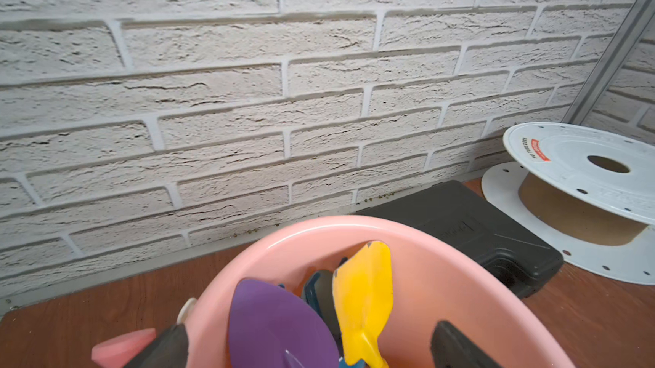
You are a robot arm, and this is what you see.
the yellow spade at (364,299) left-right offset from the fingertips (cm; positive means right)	4
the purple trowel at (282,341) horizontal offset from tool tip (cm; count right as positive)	-2
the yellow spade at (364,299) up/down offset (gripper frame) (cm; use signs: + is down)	7
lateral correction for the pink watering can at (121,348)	left
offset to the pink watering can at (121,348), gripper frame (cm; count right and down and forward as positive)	-15, 11, 7
